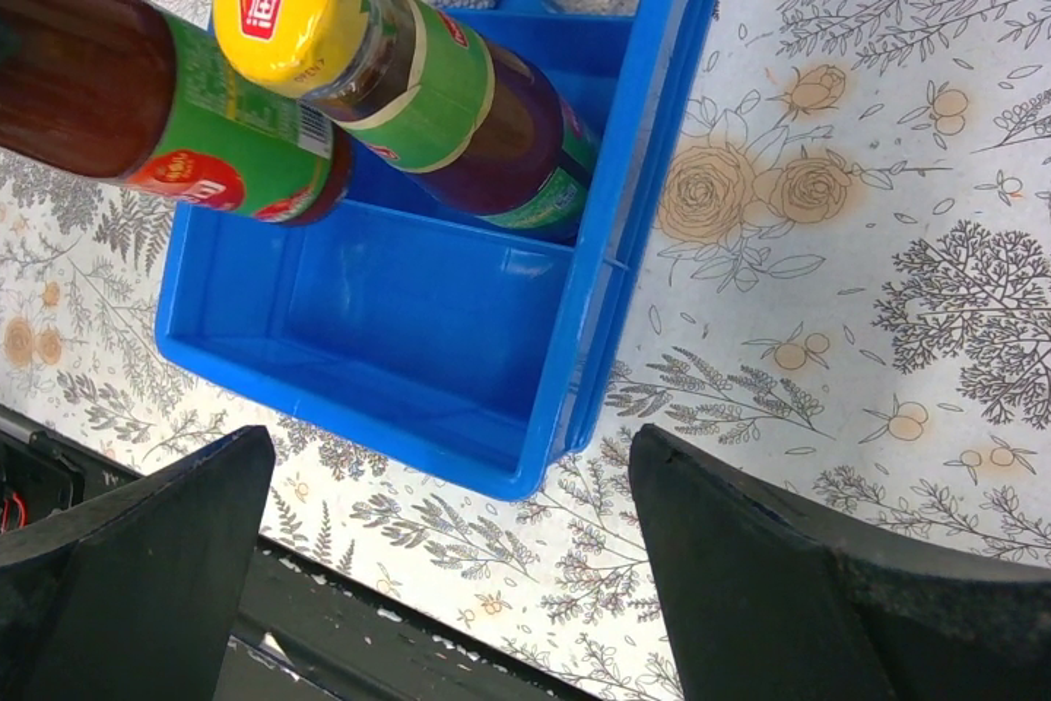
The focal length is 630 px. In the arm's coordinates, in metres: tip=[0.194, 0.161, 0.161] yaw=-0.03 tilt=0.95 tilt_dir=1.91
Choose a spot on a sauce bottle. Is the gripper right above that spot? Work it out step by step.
Sauce bottle: at (116, 101)
Going straight down, the gripper lands at: (547, 409)
Offset right in the image ≈ -0.077 m
Offset up in the image ≈ 0.083 m
Image right, in the arm's axes = (cos(yaw), sin(yaw)) = (cos(-0.03), sin(-0.03)) = (1.000, -0.030)
Image up, in the arm's axes = (-sin(yaw), cos(yaw)) = (0.030, 1.000)
Move = offset right × image right + offset up × image up = -0.077 × (1.000, -0.030) + 0.083 × (0.030, 1.000) = (-0.075, 0.085) m
New position = tip + move = (0.194, 0.161) + (-0.075, 0.085) = (0.119, 0.246) m
Length of the move = √((-0.075)² + 0.085²) = 0.113 m
Lined up (within 0.02 m)? 0.113 ≥ 0.02, so no
